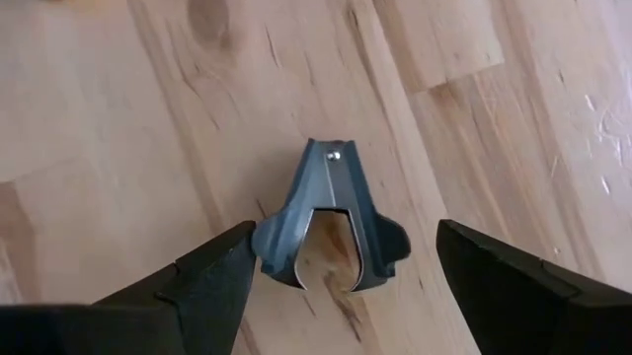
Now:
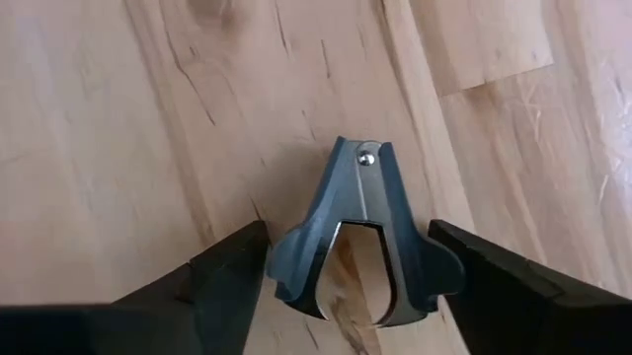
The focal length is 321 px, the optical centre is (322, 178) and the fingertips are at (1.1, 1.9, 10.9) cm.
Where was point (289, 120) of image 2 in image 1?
[280, 122]
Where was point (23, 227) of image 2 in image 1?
[64, 221]
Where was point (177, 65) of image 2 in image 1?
[185, 81]
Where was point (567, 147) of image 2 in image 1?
[520, 133]
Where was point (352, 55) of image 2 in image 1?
[331, 64]
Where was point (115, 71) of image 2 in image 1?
[134, 89]
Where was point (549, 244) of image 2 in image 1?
[509, 216]
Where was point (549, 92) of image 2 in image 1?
[502, 86]
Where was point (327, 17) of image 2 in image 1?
[308, 32]
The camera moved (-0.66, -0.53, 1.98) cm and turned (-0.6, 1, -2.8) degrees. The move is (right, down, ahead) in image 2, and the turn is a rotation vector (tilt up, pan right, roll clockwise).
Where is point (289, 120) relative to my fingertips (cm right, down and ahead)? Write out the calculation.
Match in image 1: (280, 122)
Lens distortion: small
With the camera's turn undone = (280, 122) rotated by (0.6, -1, 2.8) degrees = (277, 116)
Disparity in x = 277 - 289 = -12 px
Pixels from centre = 277 - 322 = -45 px
Depth = (focal length * move right - pixels from centre * move ahead) / disparity = (321 * (-0.66) - (-45) * 1.98) / (-12) = (-211.86 - (-89.1)) / (-12) = -122.76 / (-12) = 10.2 cm
Right of the camera = (x - centre x) * depth / focal length = (289 - 322) * 10.2 / 321 = -1.0 cm
Down from the camera = (y - centre y) * depth / focal length = (120 - 178) * 10.2 / 321 = -1.8 cm
Offset = (right, down, depth) - fingertips = (-1.0, -1.8, 10.2) - (1.1, 1.9, 10.9) = (-2.1, -3.7, -0.7) cm
Between the fingers? no
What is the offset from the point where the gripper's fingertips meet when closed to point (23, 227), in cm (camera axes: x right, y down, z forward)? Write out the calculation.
Match in image 1: (64, 221)
Lens distortion: small
With the camera's turn undone = (64, 221) rotated by (0.6, -1, 2.8) degrees = (53, 205)
Disparity in x = 53 - 23 = 30 px
Pixels from centre = 53 - 322 = -269 px
Depth = (focal length * move right - pixels from centre * move ahead) / disparity = (321 * (-0.66) - (-269) * 1.98) / 30 = (-211.86 - (-532.62)) / 30 = 320.76 / 30 = 10.7 cm
Right of the camera = (x - centre x) * depth / focal length = (23 - 322) * 10.7 / 321 = -10.0 cm
Down from the camera = (y - centre y) * depth / focal length = (227 - 178) * 10.7 / 321 = 1.6 cm
Offset = (right, down, depth) - fingertips = (-10.0, 1.6, 10.7) - (1.1, 1.9, 10.9) = (-11.1, -0.3, -0.2) cm
Between the fingers? no
